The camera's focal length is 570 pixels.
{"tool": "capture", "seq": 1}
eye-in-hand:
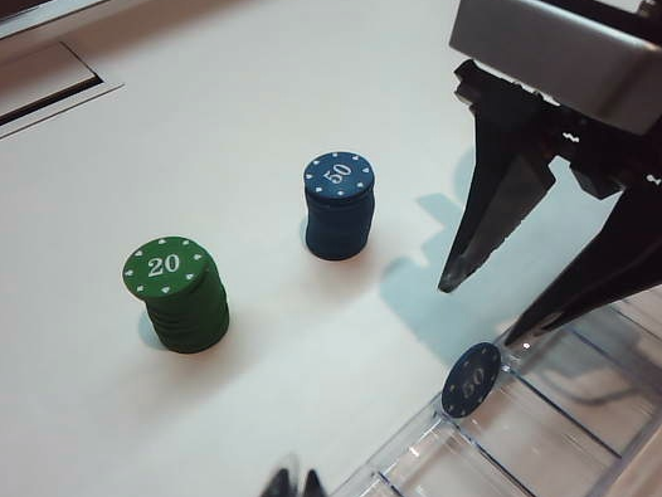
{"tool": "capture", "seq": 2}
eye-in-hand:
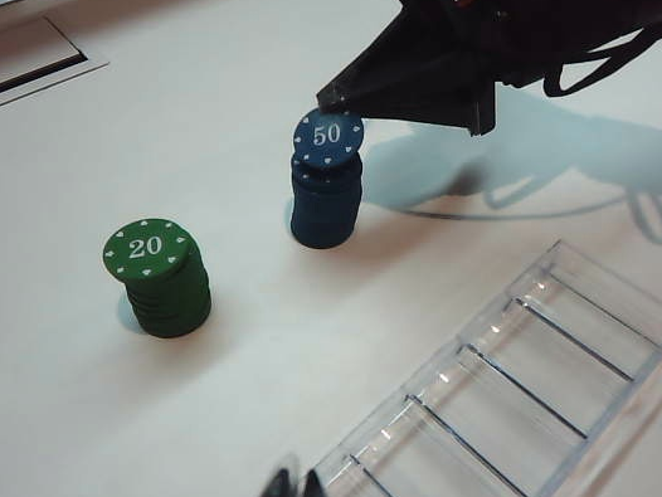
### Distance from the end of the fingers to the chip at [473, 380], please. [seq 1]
Approx. 17.4 cm.

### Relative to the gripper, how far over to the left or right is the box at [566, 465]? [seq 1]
10.3 cm right.

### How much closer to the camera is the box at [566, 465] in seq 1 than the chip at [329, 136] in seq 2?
4.2 cm.

